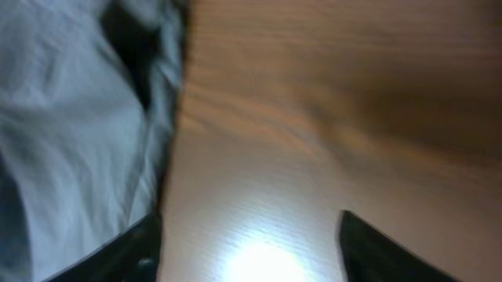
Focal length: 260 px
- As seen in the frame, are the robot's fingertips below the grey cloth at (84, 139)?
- Yes
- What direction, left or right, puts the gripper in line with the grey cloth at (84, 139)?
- Left
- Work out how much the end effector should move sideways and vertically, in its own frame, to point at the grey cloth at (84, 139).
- 0.18 m to the left; 0.04 m down
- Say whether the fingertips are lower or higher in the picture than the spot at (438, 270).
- Higher
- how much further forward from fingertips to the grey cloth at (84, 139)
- 0.17 m
